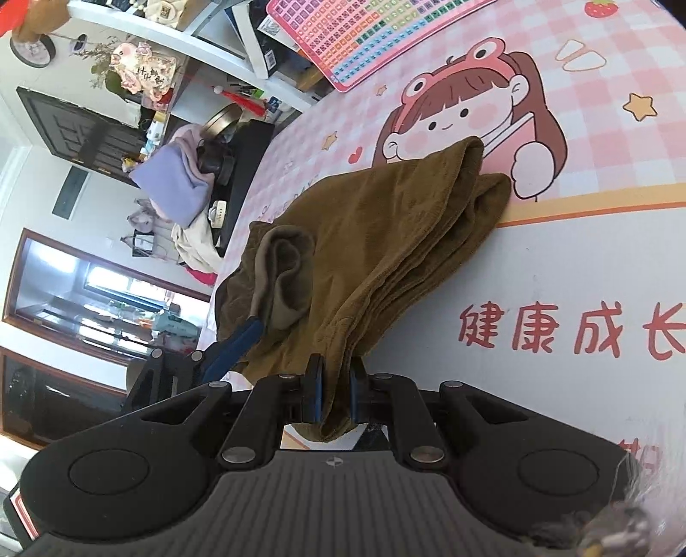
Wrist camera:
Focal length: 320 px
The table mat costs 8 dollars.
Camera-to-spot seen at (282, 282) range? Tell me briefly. Its depth is about 12.4 inches.
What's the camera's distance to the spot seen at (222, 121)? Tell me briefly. Roughly 30.1 inches.
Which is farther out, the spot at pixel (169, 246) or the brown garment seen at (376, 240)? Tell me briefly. The spot at pixel (169, 246) is further away.
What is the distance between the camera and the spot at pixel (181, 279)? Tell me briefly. It's roughly 102.3 inches from the lens.
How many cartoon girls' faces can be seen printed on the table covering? There is one cartoon girl's face.
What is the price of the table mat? The table mat costs 8 dollars.
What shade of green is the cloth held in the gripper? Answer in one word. Brown
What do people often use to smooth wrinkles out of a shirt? A clothes iron
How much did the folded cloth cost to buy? The photo can't show what the cloth cost.
